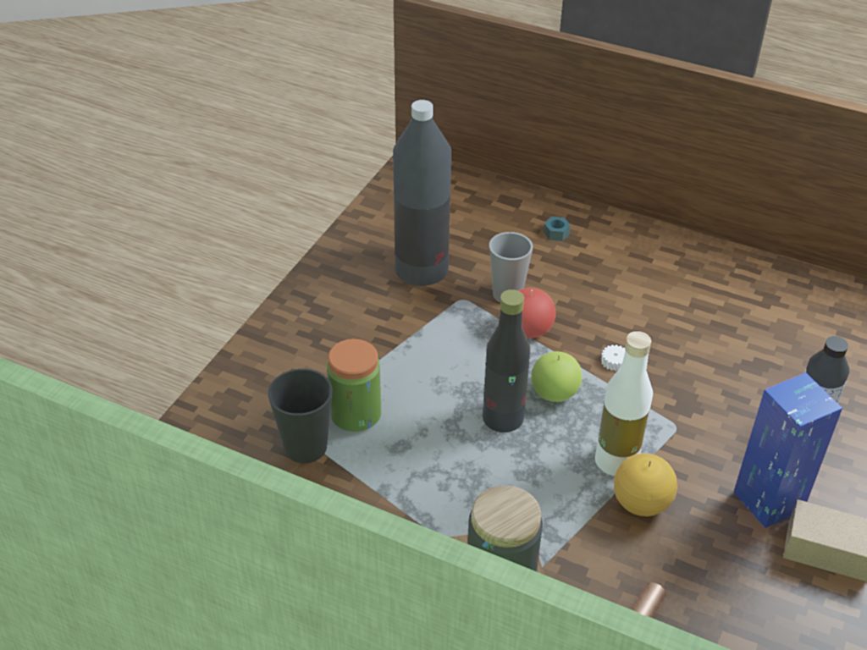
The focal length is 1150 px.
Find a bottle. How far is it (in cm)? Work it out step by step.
Pixel: (506, 367)
Edge pixels: (485, 359), (528, 362)
Size in the image = sqrt((528 - 485)^2 + (362 - 359)^2) = 43 px
Real size ≈ 5.8 cm
Distance = focal length * real size / size in the image = 1150 * 5.8 / 43 = 155.1 cm
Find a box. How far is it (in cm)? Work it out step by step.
Pixel: (786, 448)
Edge pixels: (750, 437), (821, 464)
Size in the image = sqrt((821 - 750)^2 + (464 - 437)^2) = 76 px
Real size ≈ 9.4 cm
Distance = focal length * real size / size in the image = 1150 * 9.4 / 76 = 142.2 cm
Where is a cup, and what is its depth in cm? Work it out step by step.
Pixel: (300, 399)
Edge pixels: (293, 370), (319, 457)
Size in the image = sqrt((319 - 293)^2 + (457 - 370)^2) = 91 px
Real size ≈ 12.7 cm
Distance = focal length * real size / size in the image = 1150 * 12.7 / 91 = 160.5 cm
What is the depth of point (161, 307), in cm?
319.8
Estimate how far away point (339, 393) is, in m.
1.57
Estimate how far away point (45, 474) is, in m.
1.00
